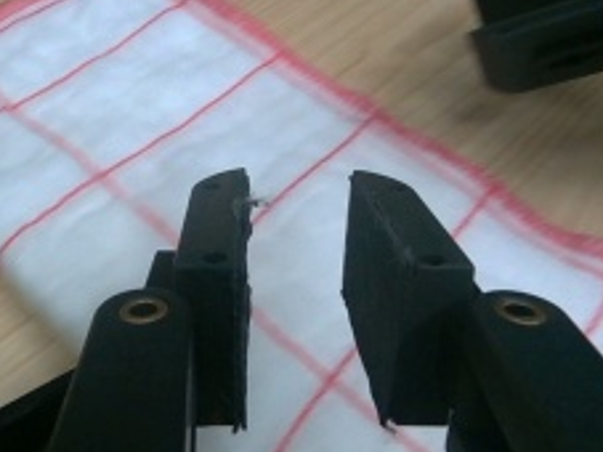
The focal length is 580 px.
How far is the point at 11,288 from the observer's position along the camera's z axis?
0.16 metres

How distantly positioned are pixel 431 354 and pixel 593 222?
162 mm

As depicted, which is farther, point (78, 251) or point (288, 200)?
point (288, 200)

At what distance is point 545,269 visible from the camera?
0.19 metres

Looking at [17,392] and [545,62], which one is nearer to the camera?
[17,392]

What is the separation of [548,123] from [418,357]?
19.0cm

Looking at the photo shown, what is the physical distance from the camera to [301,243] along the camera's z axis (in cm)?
17.2

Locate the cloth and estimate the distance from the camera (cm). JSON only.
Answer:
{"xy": [118, 94], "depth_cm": 19.6}

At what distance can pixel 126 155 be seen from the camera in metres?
0.18

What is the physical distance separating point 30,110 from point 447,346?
163mm

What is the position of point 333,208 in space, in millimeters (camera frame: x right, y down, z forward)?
(9, -5, 181)

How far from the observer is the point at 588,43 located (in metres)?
0.17

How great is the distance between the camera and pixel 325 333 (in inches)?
6.34

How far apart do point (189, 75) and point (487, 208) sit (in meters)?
0.11

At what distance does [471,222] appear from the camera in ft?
0.64

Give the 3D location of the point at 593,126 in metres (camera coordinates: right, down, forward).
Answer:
(0.117, -0.041, 0.243)

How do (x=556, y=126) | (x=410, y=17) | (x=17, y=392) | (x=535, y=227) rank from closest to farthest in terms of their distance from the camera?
(x=17, y=392) < (x=535, y=227) < (x=556, y=126) < (x=410, y=17)

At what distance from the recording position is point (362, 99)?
0.735ft
